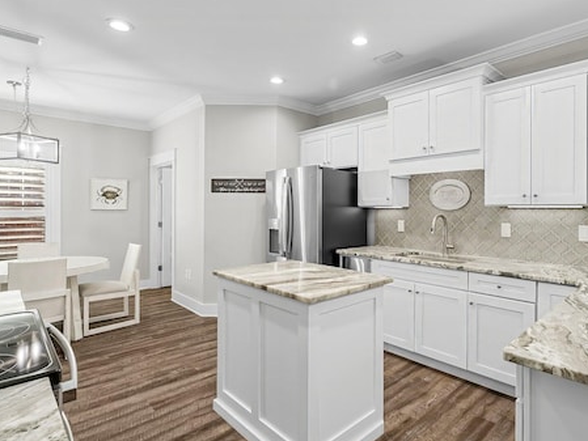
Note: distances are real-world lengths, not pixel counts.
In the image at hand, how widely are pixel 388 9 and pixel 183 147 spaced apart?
3433 millimetres

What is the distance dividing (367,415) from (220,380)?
0.95 meters

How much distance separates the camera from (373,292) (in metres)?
2.01

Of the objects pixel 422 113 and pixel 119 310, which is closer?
pixel 422 113

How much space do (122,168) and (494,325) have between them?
18.2ft

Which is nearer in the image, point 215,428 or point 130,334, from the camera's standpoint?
point 215,428

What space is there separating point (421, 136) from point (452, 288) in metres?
1.34

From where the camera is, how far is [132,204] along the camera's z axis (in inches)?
236

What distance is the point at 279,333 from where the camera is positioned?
190cm

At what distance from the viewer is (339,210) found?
3793mm

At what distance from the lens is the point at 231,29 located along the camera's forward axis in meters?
2.83

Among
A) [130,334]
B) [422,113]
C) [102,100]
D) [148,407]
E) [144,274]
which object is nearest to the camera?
[148,407]

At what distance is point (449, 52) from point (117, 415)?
12.2ft

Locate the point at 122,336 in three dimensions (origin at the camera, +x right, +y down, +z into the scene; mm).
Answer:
(-1740, 1192, 3970)

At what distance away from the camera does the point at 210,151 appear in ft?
15.0

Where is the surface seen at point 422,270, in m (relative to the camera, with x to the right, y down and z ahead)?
(1.05, 0.40, 2.85)

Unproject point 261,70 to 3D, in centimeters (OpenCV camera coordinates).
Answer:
(-31, -152, 363)

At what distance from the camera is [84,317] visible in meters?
3.99

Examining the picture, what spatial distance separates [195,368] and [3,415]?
242 cm

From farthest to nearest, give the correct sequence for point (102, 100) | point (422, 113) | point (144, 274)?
point (144, 274) → point (102, 100) → point (422, 113)

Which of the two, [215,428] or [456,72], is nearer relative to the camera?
[215,428]

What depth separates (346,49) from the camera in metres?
3.06

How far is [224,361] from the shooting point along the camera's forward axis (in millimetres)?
2351
